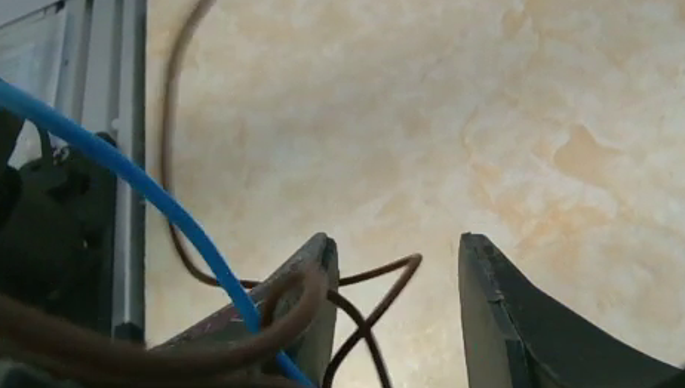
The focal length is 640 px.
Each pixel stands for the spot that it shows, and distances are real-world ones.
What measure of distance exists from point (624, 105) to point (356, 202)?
0.149 meters

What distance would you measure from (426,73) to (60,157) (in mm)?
246

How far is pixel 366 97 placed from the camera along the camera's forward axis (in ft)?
1.274

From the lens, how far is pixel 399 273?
0.311 meters

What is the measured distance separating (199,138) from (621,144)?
0.849 ft

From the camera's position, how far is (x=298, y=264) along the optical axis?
12.4 cm

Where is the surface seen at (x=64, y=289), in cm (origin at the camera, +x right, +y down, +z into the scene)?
(-14.9, 5.1, 37.0)

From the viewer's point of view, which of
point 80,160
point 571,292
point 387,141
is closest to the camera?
point 571,292

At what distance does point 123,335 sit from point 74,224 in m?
0.073

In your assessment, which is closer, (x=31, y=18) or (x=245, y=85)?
(x=245, y=85)

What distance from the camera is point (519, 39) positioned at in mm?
369

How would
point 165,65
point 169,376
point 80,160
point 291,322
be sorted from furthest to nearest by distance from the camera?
point 165,65
point 80,160
point 291,322
point 169,376

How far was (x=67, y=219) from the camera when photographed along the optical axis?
37.4cm

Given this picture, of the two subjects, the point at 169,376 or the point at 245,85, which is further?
the point at 245,85

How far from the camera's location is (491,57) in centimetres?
36.9

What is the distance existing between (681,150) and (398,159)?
0.145 m

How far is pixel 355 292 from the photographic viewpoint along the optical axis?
315mm

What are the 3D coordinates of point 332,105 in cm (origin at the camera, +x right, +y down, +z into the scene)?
(-0.5, -5.4, 39.6)

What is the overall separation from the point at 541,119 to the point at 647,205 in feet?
0.246

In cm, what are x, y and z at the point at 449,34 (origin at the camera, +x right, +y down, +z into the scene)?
(6.8, -10.0, 39.3)

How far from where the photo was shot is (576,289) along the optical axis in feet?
0.893

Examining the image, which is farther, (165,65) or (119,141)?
(165,65)

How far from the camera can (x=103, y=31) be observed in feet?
1.781
